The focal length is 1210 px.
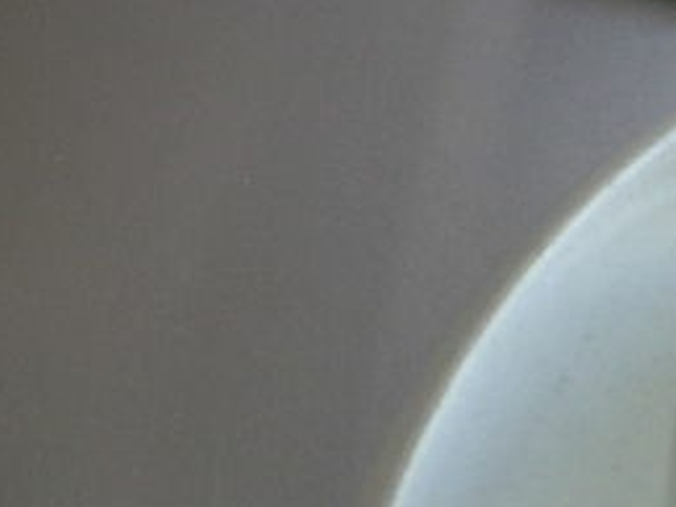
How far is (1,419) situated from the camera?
0.388 metres

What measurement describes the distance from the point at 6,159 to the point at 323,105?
116mm

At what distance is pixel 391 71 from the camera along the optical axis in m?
0.442

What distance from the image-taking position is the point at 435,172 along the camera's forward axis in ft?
1.491

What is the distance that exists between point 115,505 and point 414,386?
11.9 cm

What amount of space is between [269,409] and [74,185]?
0.107 m

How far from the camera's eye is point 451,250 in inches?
18.13

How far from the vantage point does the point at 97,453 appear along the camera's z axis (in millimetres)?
404

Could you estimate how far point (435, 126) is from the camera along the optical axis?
0.453 m

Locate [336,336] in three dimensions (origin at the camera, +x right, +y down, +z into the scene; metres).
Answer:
(-0.001, 0.030, 0.442)

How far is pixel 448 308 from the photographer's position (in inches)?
18.20

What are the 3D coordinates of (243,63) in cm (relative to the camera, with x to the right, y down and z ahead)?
(-3.2, -6.5, 41.4)

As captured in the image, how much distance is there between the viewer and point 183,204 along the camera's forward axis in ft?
1.344

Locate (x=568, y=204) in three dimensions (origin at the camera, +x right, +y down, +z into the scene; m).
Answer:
(0.087, -0.020, 0.482)

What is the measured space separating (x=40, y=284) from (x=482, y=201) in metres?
0.171

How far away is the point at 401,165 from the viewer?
0.447 m
